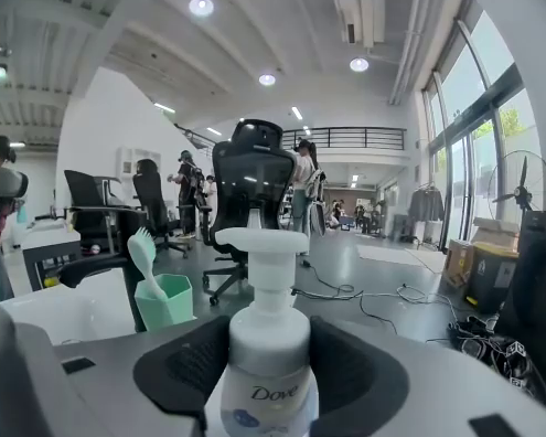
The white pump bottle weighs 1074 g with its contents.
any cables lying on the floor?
Yes, on the right side
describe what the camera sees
A white pump bottle sits between the dark gripper fingers, with a mint green cup, black office chairs, people and tall windows in a big open workspace behind.
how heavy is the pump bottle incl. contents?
It weighs 1074 g.
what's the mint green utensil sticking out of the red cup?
The cup is mint green, not red
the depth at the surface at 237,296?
1.17 m
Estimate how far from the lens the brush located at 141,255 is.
0.11 m
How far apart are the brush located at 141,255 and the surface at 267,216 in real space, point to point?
1.00 m
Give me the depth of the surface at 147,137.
3.23 m
